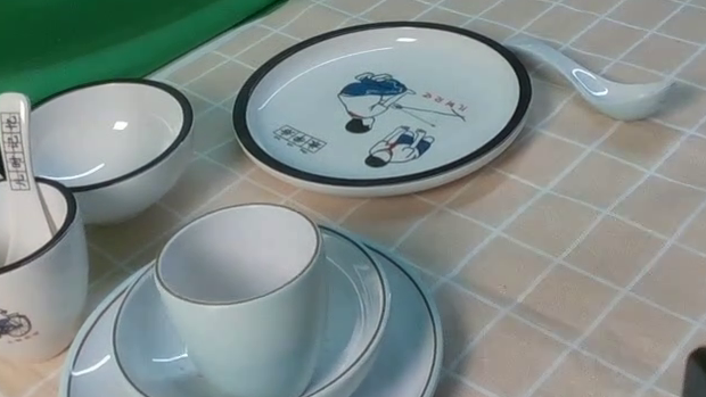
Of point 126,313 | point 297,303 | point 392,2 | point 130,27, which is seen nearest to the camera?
point 297,303

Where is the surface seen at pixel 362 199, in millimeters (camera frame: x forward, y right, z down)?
(605, 6, 1)

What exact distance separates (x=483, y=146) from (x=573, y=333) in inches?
6.11

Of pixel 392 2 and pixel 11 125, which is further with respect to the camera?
pixel 392 2

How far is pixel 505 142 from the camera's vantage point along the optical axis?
0.600 m

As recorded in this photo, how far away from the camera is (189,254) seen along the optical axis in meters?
0.451

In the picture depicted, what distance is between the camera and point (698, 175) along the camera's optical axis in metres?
0.588

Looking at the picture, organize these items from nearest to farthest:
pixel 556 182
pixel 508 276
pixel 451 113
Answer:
pixel 508 276 → pixel 556 182 → pixel 451 113

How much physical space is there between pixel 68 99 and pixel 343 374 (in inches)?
11.30

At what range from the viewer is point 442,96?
672 mm

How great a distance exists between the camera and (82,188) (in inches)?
21.68

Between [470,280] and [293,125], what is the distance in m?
0.181

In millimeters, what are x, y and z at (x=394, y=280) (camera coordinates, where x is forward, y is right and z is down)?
(522, 21, 41)

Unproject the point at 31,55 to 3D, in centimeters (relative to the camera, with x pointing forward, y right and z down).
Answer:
(68.7, -21.4, -9.6)

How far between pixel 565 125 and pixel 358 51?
162 mm

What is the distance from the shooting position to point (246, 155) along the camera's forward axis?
0.651 m

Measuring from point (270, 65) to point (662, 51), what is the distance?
268mm

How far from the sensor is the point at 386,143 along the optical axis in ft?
2.089

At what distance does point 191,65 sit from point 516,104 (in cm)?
25.5

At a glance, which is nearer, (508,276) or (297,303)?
(297,303)

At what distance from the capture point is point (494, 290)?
20.99 inches

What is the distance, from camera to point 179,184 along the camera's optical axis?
63.5 centimetres

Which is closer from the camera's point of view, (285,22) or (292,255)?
(292,255)
